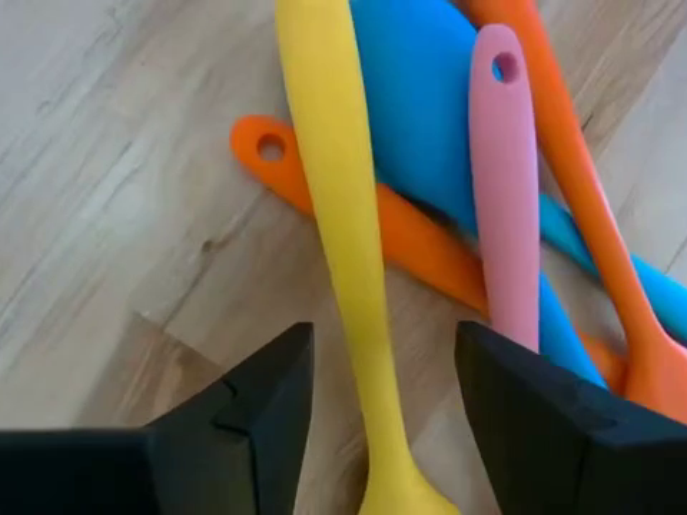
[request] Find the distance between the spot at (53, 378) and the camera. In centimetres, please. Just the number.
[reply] 11.2
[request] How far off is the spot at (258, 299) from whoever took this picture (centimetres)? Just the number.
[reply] 12.3
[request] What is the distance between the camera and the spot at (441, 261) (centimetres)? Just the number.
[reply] 12.6
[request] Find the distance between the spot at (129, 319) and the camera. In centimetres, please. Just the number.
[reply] 11.5
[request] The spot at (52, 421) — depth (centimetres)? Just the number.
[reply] 11.2
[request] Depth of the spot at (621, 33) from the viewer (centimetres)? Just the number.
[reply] 14.8
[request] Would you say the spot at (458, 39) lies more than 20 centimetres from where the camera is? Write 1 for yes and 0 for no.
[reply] 0
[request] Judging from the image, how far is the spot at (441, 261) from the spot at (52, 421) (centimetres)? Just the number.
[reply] 10.6
